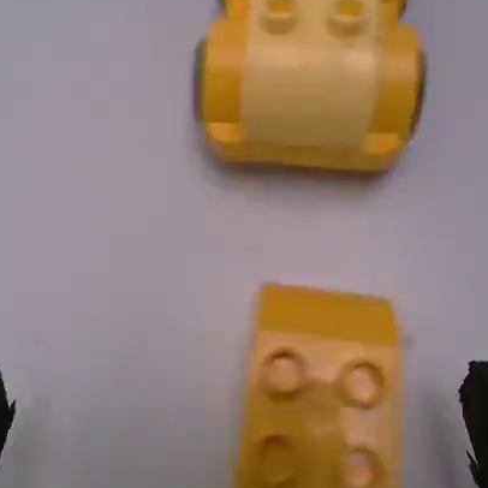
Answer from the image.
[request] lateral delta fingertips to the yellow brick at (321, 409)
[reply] right: 1.7 cm
